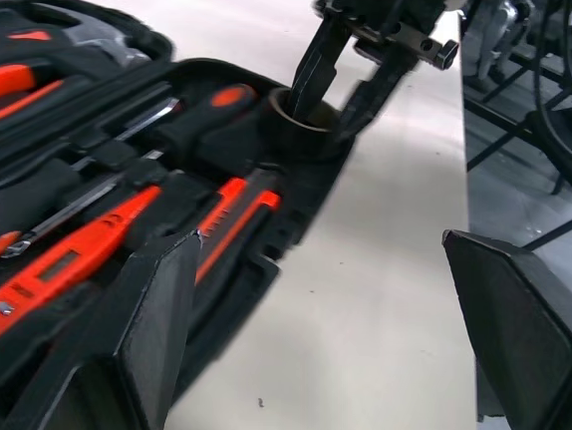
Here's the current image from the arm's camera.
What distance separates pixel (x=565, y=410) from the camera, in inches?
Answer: 2.4
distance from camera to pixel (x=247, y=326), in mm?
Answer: 176
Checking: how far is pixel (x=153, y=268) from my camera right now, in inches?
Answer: 2.9
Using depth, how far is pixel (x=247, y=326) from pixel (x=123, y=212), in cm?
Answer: 7.8
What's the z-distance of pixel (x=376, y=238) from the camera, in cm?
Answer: 22.9
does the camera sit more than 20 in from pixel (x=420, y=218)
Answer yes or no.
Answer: no
